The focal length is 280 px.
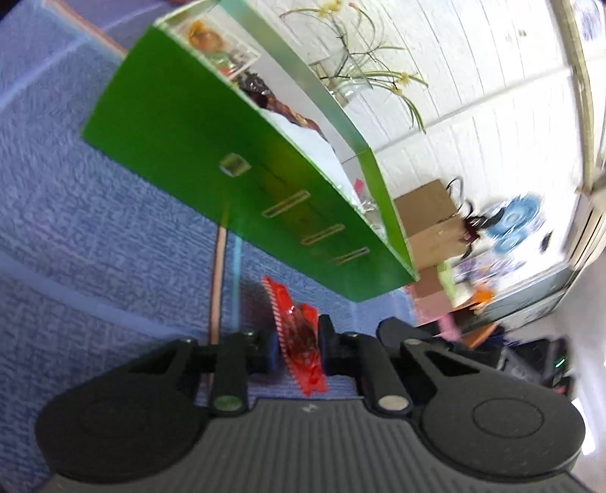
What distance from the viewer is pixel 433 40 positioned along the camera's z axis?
448mm

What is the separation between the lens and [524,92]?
0.525 meters

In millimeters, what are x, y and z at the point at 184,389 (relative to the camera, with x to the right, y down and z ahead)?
(-36, 39, 67)

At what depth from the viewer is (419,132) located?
2.182 ft

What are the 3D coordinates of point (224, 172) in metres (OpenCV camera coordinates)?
(-0.043, -0.039, 0.129)

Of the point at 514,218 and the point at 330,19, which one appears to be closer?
the point at 330,19

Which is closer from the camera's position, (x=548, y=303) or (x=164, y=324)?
(x=164, y=324)

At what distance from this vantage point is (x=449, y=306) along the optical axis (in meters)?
1.082

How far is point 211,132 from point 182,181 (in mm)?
35

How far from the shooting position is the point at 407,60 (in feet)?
1.628

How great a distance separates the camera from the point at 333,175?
0.635ft

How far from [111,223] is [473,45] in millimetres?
742

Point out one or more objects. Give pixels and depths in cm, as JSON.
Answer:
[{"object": "green box", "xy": [212, 159], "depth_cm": 12.1}, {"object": "red packet", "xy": [301, 347], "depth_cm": 14.3}]

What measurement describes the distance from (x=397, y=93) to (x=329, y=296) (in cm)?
41.4

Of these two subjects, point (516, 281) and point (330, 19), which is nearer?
point (330, 19)

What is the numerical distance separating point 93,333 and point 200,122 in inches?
3.73

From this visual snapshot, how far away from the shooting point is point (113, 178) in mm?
107

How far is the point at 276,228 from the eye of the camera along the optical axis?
17.1 centimetres
